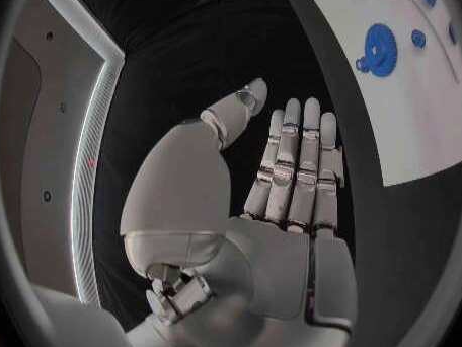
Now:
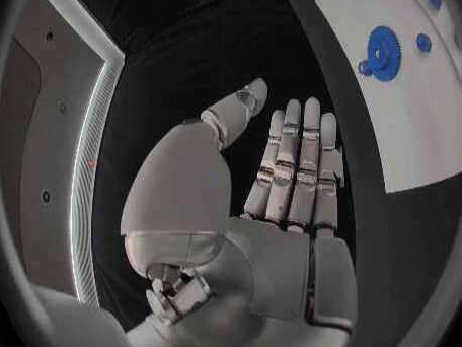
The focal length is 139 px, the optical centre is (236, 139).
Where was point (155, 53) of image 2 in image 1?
[155, 52]
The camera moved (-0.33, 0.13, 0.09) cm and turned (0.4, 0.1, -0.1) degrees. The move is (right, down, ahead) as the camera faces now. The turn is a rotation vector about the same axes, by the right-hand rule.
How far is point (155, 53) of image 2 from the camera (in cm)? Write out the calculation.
Match in image 1: (155, 52)
Lens distortion: too large to triangulate
Depth by eye ≈ 116.3 cm
